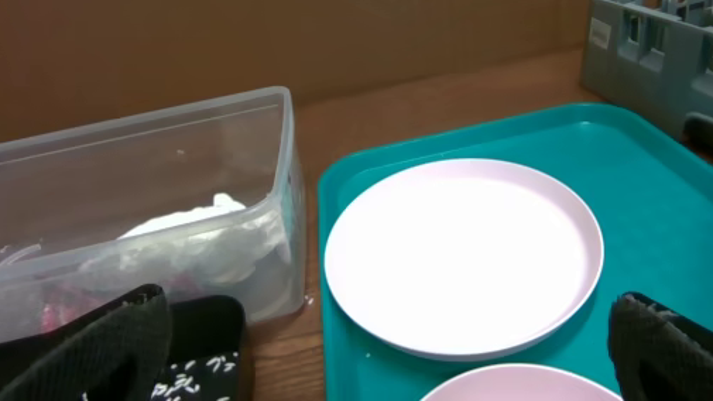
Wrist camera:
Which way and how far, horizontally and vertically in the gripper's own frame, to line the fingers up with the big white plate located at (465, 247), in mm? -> 53 millimeters right, 138 millimeters down
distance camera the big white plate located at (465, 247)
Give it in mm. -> 331 millimeters
